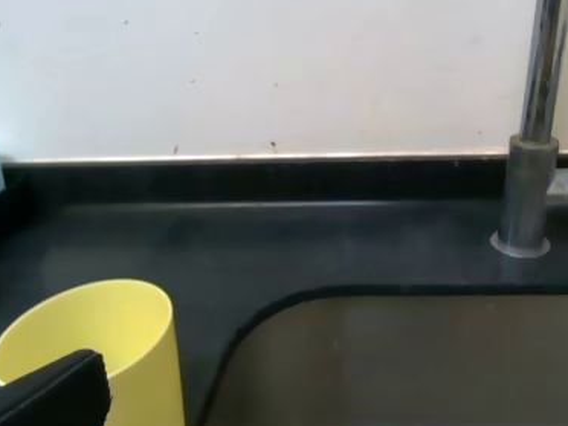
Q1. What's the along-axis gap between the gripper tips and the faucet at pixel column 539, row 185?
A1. In the pointing direction, the distance still to close between the jaws and the faucet at pixel column 539, row 185 is 26.9 cm.

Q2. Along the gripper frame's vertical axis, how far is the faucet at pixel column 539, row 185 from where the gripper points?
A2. The up/down move of the end effector in its own frame that lines it up with the faucet at pixel column 539, row 185 is 8.1 cm down.

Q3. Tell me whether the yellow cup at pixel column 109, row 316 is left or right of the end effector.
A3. The yellow cup at pixel column 109, row 316 lies to the gripper's left.

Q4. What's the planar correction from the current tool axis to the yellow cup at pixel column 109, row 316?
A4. To line the gripper up with the yellow cup at pixel column 109, row 316 in its own frame, it should move 13.2 cm left and 10.0 cm down.

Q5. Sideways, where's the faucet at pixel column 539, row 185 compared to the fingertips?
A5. Compared with the fingertips, the faucet at pixel column 539, row 185 sits off to the side by 13.6 cm right.

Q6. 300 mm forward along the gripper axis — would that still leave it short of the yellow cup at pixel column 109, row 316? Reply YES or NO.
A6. NO.

